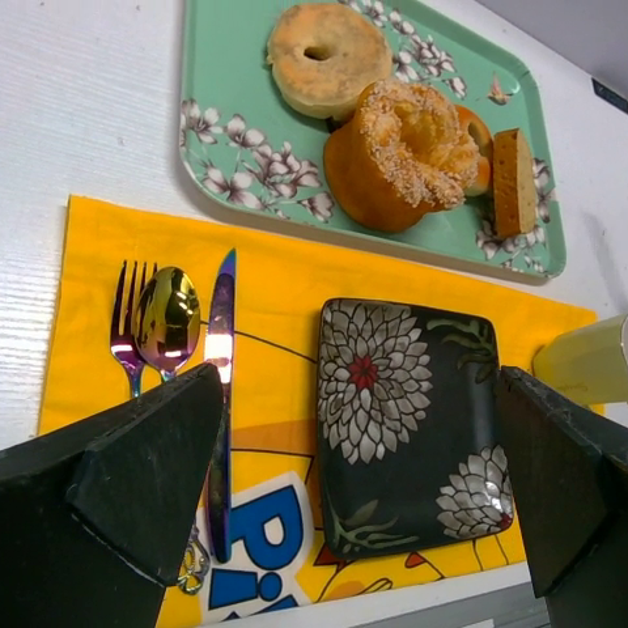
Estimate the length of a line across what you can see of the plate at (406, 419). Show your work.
Real span ~ 19.7 cm
Edge pixels: (400, 302), (421, 549)
Span in the image = sqrt((421 - 400)**2 + (549 - 302)**2) = 248 px
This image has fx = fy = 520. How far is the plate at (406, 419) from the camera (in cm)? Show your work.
Depth = focal length * real span / span in the image = 520 * 19.7 / 248 = 41.3 cm
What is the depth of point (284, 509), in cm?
36.1
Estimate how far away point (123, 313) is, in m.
0.326
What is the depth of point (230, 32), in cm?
43.6
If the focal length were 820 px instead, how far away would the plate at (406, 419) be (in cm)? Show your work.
Depth = focal length * real span / span in the image = 820 * 19.7 / 248 = 65.1 cm
